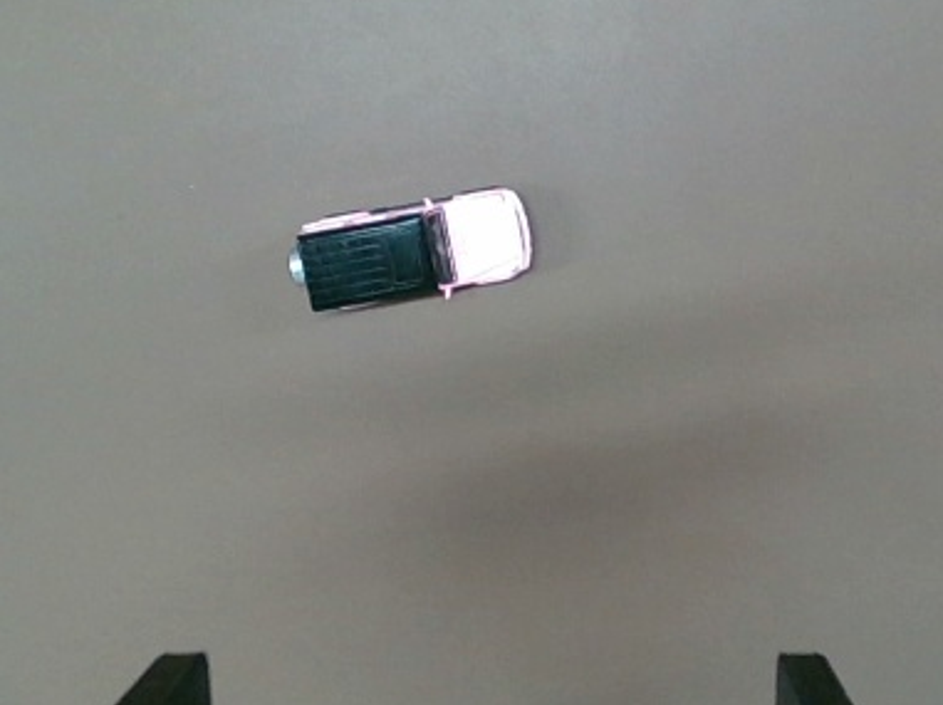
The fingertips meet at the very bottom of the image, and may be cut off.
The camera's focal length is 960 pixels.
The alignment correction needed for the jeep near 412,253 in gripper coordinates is 7cm left and 6cm up.
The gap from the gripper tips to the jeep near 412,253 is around 38cm.
